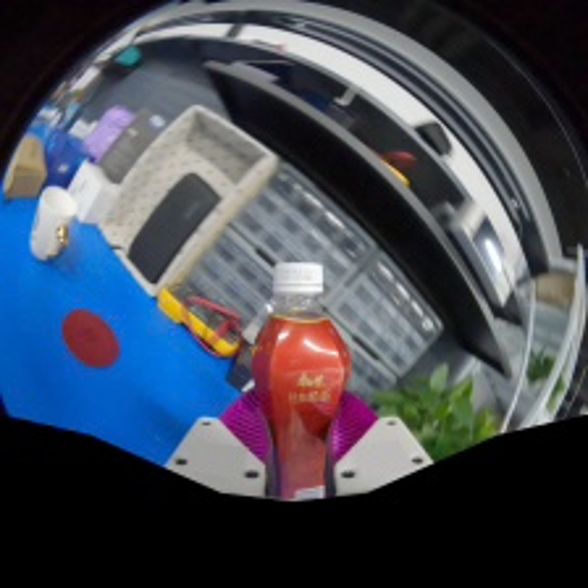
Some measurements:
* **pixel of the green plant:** x=442, y=413
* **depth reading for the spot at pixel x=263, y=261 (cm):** 47.5
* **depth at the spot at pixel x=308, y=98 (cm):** 44.7
